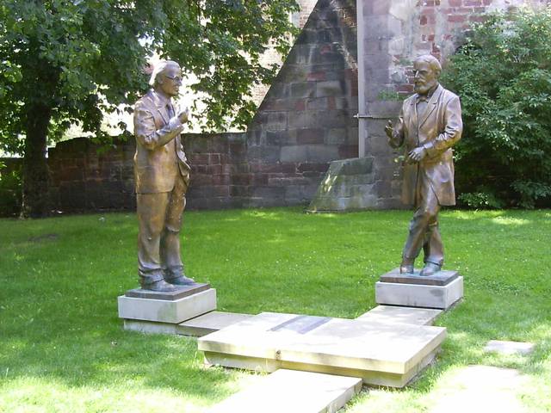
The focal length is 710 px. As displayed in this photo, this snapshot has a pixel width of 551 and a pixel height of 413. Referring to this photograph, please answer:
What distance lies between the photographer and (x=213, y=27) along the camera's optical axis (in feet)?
56.2

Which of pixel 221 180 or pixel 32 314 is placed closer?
pixel 32 314

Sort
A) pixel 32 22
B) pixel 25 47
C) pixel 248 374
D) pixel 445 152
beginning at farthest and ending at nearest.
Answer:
pixel 25 47
pixel 32 22
pixel 445 152
pixel 248 374

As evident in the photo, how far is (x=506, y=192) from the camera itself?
584 inches

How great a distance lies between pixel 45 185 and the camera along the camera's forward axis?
54.7 feet

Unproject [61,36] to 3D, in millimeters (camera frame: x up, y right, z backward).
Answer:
(2465, -3101, -10258)

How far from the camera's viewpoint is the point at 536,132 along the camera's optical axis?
1370 cm

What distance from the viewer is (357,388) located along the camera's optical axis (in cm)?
472

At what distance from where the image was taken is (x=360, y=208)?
591 inches

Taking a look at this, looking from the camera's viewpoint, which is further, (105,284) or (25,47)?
(25,47)

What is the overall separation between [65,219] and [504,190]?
9.52 metres

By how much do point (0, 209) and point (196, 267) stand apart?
10212 mm

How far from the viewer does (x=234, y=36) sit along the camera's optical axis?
18.0 m

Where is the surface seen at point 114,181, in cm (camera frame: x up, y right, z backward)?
(62, -406, -1788)

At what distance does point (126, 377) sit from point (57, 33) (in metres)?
5.69

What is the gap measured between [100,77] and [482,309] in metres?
7.03

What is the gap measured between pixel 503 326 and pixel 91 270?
18.0 ft

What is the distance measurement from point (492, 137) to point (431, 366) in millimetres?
9175

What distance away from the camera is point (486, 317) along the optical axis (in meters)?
6.64

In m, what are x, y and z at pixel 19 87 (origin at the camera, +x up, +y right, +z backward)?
(2.25, -4.84, -13.37)

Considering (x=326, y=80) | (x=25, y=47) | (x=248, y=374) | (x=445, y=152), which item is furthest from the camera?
(x=326, y=80)

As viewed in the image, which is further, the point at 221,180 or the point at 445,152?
the point at 221,180

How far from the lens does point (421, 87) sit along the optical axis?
6910 mm
